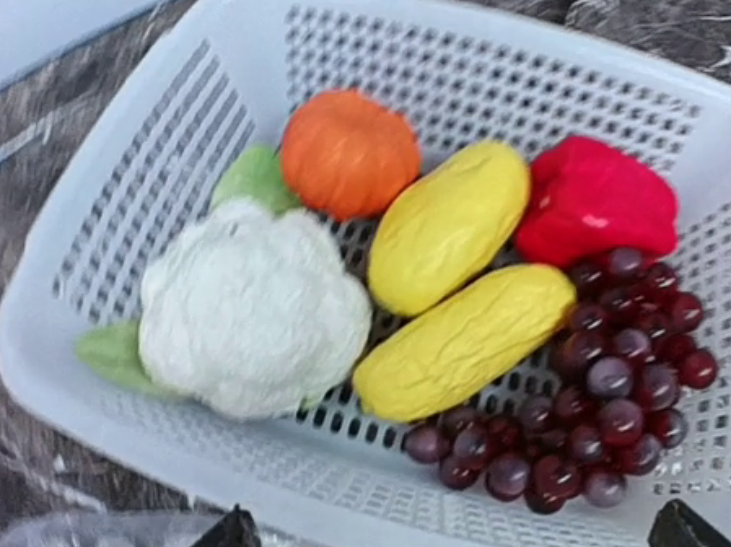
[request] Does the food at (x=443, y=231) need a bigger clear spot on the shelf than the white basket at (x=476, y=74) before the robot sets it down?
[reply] No.
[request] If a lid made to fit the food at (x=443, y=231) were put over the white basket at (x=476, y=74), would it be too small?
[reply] Yes.
